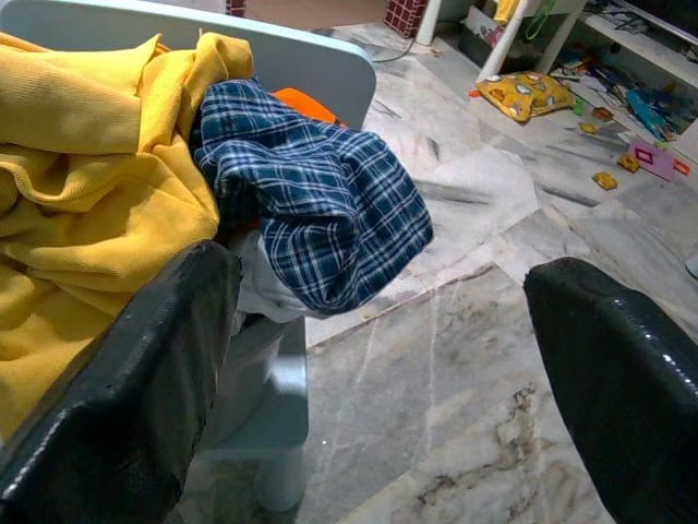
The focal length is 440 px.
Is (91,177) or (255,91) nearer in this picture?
(91,177)

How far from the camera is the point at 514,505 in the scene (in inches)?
31.72

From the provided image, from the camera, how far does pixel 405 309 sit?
39.75 inches

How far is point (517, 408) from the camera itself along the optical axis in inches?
36.13

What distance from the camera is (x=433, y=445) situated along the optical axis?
840 millimetres

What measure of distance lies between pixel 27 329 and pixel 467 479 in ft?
2.622

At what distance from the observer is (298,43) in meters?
0.447

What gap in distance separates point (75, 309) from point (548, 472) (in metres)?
0.905

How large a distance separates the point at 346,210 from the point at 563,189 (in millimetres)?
1334

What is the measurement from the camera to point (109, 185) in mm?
237

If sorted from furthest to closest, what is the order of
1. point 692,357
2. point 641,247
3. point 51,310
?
point 641,247 > point 51,310 > point 692,357

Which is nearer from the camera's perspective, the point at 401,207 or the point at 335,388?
the point at 401,207

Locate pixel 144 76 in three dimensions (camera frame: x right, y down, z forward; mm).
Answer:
(-133, -122, 286)

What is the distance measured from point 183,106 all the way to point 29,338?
0.162 metres

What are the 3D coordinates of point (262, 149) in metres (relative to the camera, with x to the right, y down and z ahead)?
(-0.053, -0.071, 0.275)

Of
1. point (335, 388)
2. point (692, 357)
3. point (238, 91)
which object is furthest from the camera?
point (335, 388)

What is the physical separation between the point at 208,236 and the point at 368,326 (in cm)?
74.5

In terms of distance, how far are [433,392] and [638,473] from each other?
0.880m

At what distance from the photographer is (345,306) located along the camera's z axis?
0.922ft

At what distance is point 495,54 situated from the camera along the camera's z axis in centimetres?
156.5

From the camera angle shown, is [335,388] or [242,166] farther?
[335,388]

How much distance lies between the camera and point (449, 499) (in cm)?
79.1

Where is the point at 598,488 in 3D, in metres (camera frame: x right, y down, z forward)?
(0.043, 0.039, 0.076)
